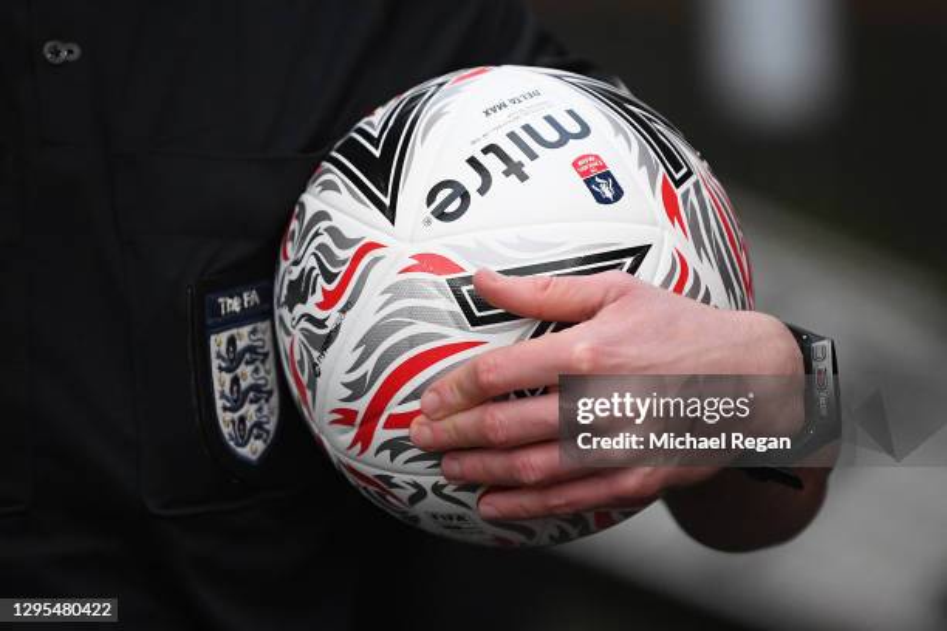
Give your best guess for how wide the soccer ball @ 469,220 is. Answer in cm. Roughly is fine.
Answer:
Roughly 21 cm.
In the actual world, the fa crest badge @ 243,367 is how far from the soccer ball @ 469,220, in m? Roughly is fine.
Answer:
It comes to 0.15 m.
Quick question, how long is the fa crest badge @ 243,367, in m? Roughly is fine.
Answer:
0.08 m or so.
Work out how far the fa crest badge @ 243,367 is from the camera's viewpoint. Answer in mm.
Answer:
Roughly 832 mm.
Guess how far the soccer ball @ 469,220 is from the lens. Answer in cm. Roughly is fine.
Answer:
76 cm or so.
